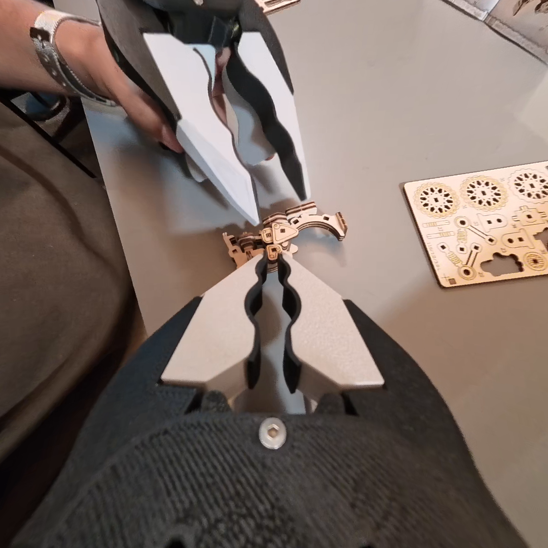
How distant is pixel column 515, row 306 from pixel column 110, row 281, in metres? 0.322m
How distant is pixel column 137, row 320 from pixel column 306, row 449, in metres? 0.251m
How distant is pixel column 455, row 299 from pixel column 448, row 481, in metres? 0.150m
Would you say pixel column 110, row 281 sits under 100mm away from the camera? no
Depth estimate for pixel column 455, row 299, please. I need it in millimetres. 160mm
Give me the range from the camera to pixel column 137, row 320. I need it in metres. 0.246m
